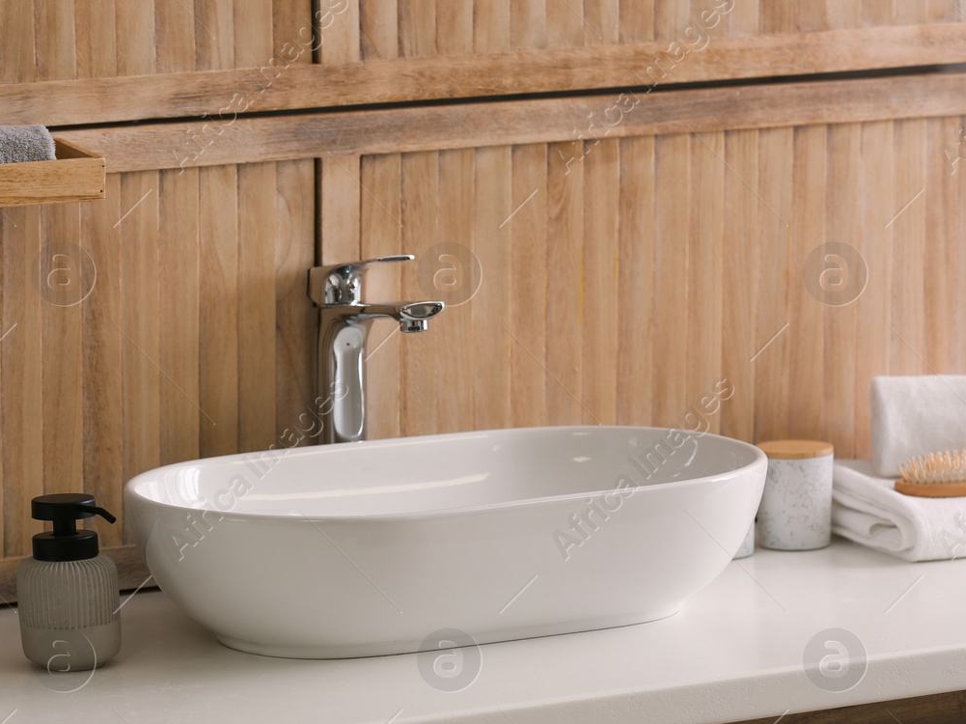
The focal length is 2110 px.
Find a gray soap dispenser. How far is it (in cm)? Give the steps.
Position in the image: (69, 589)
Opposite edges: (64, 493), (71, 670)
Apparent size = √((71 − 64)² + (670 − 493)²) = 177 px
Real size ≈ 14.1 cm
Depth = focal length × real size / apparent size = 2110 × 14.1 / 177 = 168.1 cm
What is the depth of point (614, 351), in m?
2.06
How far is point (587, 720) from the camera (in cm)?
160.5
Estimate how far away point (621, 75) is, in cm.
201.1
